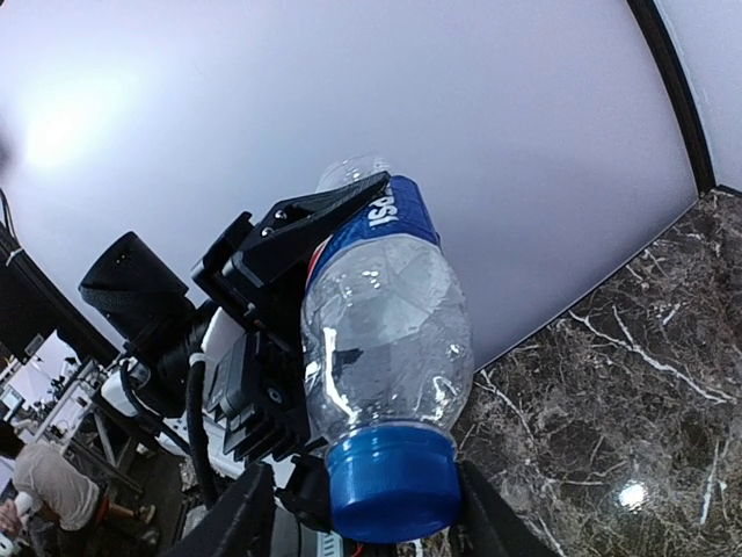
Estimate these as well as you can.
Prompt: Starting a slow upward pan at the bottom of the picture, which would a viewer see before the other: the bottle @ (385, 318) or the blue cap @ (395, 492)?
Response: the blue cap

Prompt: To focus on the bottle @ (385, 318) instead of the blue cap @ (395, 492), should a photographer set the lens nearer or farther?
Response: farther

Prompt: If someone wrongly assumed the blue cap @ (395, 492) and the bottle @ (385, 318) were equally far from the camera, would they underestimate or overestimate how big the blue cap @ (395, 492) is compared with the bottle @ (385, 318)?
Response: overestimate

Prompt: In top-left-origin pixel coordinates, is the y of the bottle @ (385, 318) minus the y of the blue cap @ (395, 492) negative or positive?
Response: negative

